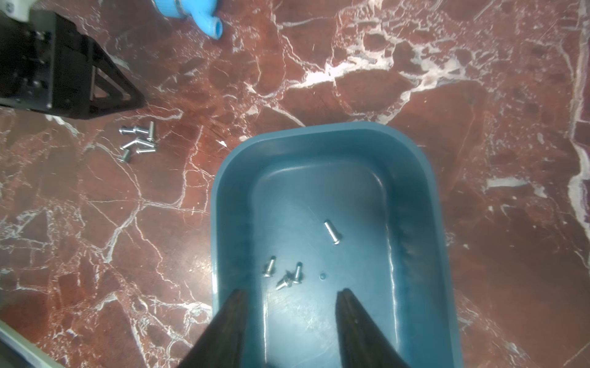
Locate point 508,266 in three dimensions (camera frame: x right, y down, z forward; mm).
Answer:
(199, 73, 188)

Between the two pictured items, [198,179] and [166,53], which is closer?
[198,179]

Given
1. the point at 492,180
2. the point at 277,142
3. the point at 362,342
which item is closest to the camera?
the point at 362,342

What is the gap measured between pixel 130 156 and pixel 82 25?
19.5 centimetres

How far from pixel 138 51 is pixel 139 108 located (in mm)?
79

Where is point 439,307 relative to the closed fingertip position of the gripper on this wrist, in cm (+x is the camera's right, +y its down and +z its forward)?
(10.1, 2.9, 4.6)

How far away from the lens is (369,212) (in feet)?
0.674

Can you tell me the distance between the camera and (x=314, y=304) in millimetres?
205

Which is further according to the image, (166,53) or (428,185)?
(166,53)

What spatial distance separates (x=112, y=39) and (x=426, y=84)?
0.391 meters

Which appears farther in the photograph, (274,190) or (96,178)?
(96,178)

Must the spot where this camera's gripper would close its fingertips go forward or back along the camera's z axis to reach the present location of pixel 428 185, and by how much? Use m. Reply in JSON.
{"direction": "forward", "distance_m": 0.047}

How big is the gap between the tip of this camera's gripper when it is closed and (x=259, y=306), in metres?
0.137

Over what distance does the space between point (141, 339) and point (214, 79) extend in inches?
11.38

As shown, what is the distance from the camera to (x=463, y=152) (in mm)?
202

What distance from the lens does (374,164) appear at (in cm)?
20.4

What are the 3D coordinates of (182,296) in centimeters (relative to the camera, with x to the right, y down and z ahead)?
(-11.9, 11.8, 22.9)

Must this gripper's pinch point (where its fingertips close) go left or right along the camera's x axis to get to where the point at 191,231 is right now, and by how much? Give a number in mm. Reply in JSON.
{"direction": "left", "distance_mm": 113}

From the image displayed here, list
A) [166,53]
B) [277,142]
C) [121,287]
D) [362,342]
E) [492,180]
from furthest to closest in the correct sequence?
1. [166,53]
2. [121,287]
3. [492,180]
4. [277,142]
5. [362,342]

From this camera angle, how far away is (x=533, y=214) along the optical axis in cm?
18.9

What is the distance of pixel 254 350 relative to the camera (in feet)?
0.658

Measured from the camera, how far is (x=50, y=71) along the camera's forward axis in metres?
0.150

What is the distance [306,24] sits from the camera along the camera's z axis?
0.237 m

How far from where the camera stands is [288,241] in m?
0.214

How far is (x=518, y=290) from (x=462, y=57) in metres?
0.213

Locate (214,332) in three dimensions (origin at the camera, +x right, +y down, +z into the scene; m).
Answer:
(-0.025, 0.046, 0.068)

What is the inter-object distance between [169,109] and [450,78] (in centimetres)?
31.3
